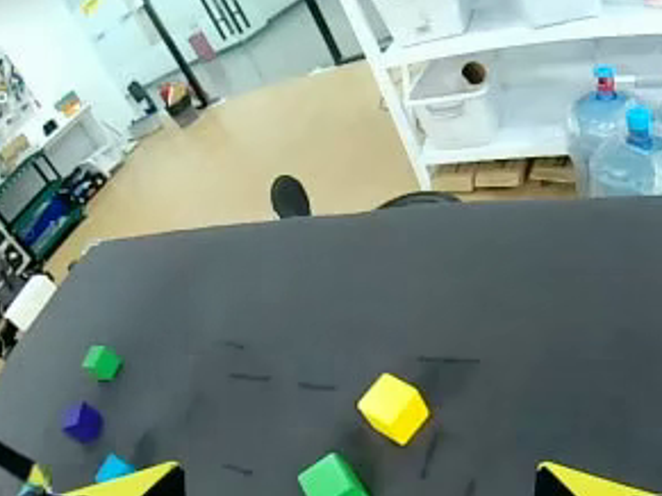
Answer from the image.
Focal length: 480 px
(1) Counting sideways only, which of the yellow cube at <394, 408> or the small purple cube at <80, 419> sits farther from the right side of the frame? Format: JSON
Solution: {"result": "the small purple cube"}
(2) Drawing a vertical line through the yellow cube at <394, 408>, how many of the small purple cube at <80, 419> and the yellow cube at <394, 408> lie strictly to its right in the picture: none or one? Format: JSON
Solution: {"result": "none"}
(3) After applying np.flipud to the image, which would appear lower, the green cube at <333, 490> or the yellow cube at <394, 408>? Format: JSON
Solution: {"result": "the yellow cube"}
